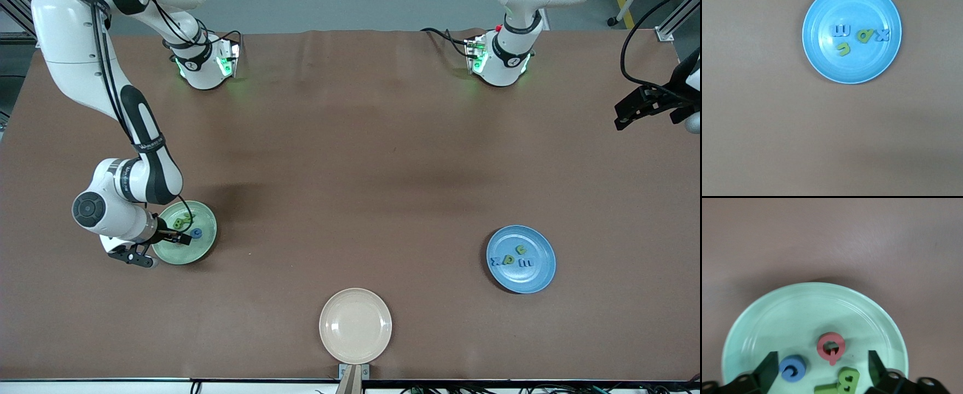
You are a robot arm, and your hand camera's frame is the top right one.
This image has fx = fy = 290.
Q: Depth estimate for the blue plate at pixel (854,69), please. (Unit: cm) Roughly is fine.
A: ~62 cm.
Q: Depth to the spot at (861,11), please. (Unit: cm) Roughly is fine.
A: ~61 cm.
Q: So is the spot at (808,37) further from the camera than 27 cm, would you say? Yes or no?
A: Yes.
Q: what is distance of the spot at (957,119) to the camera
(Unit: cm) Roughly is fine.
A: ~63 cm.
